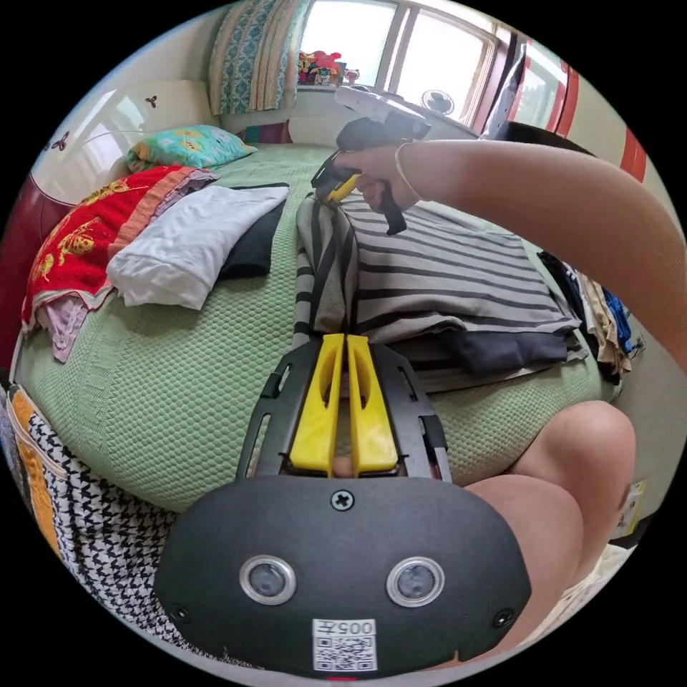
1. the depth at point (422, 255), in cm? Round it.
30
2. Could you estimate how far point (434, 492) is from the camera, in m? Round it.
0.05
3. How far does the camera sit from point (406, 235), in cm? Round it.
32
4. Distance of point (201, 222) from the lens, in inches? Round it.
10
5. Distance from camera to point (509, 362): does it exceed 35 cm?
no
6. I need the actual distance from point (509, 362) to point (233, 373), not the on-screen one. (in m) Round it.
0.36
